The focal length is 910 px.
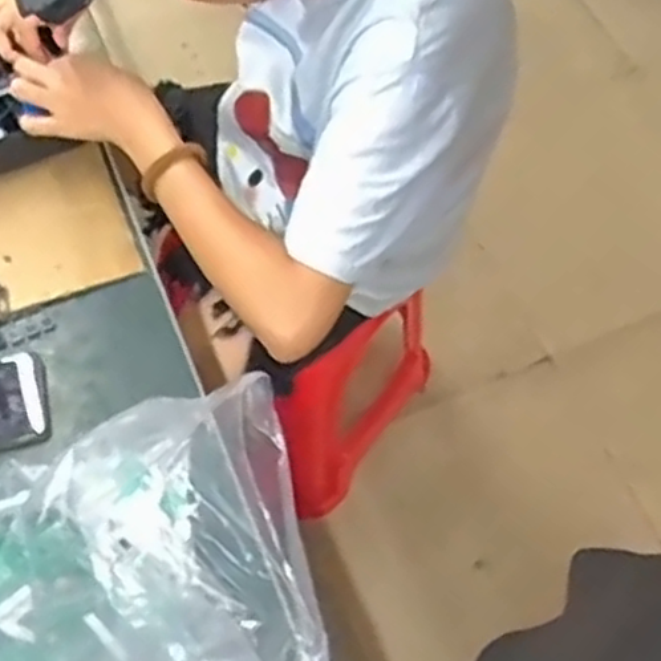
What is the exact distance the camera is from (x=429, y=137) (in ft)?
2.418

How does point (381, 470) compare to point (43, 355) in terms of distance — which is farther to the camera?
point (381, 470)

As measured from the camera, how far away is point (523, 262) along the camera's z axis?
1.639 meters

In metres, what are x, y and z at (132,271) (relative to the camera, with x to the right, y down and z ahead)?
(-0.178, -0.053, 0.808)

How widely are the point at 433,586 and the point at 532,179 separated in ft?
2.396

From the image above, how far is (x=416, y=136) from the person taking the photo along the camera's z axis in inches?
28.64

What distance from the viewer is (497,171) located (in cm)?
162.0

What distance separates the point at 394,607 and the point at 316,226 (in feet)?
2.714

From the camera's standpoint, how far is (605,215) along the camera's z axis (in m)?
1.633

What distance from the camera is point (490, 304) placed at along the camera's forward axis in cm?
164.3

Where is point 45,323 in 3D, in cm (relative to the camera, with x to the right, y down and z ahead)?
(-24.7, -0.6, 78.1)

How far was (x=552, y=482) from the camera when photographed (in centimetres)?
159.7

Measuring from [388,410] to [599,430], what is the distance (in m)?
0.388

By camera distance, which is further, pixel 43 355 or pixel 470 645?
pixel 470 645

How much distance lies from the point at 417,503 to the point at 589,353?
0.433m

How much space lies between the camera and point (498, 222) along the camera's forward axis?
163.4cm

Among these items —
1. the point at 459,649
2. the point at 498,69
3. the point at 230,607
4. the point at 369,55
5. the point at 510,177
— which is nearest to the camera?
the point at 230,607

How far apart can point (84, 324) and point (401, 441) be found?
83.1cm

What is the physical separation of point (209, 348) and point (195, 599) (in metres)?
0.422

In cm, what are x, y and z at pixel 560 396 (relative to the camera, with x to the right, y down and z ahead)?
(40.6, 11.5, 163.0)

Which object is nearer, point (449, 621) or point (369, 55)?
point (369, 55)

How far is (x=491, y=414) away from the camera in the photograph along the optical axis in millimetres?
1624

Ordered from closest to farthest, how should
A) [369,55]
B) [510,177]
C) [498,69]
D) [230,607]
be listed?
[230,607] < [369,55] < [498,69] < [510,177]
